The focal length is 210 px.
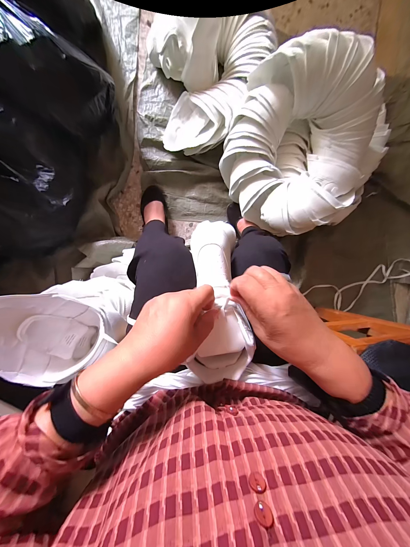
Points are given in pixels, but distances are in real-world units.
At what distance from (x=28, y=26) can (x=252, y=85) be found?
600 millimetres

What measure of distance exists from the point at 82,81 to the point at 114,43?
422 mm

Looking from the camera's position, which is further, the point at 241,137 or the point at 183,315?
the point at 241,137

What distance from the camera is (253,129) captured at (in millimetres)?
644

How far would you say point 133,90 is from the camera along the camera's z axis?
2.591ft

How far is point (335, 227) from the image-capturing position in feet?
2.71

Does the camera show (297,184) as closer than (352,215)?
Yes

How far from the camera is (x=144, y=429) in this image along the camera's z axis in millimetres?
251

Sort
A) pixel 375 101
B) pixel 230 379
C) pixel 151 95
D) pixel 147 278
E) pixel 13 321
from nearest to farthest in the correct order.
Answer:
pixel 230 379, pixel 147 278, pixel 13 321, pixel 375 101, pixel 151 95

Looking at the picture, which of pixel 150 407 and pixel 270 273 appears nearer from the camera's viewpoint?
pixel 270 273

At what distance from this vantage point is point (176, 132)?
77.3cm

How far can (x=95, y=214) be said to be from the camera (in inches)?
28.84

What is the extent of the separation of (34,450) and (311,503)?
22.6 centimetres

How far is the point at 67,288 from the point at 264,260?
1.638 feet

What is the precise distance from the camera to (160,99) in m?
0.80

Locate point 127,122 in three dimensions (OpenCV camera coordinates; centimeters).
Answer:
(-29.4, -57.5, 78.7)

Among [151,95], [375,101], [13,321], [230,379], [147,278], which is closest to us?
[230,379]

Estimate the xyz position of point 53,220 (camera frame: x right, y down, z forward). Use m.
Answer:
(-0.446, -0.156, 0.607)

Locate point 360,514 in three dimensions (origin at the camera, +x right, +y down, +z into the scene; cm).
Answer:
(10.8, 16.6, 14.3)

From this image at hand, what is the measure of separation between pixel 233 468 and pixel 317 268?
0.83 m

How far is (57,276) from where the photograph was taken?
0.74m

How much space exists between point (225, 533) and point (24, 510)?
0.17 metres

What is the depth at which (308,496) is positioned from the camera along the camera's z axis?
0.503ft
